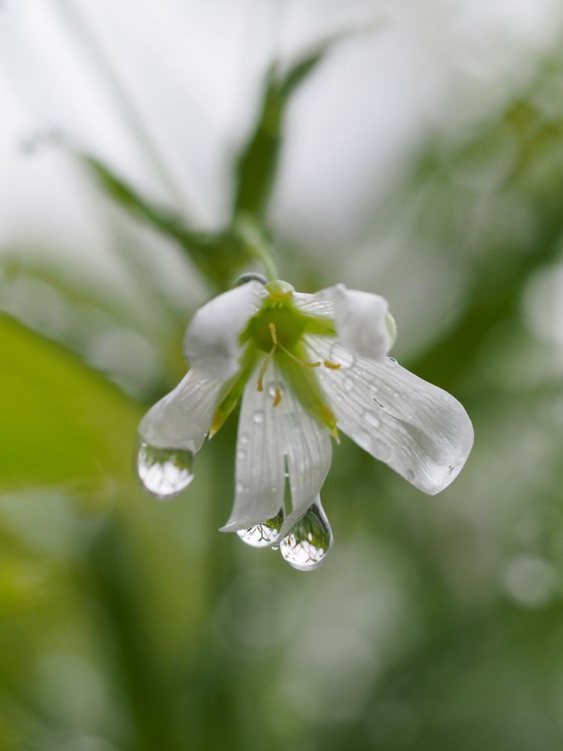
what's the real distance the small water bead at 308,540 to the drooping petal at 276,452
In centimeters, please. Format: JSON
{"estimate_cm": 0.8}
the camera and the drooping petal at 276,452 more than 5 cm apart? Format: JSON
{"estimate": true}
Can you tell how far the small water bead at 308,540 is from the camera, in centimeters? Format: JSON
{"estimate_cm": 6.8}
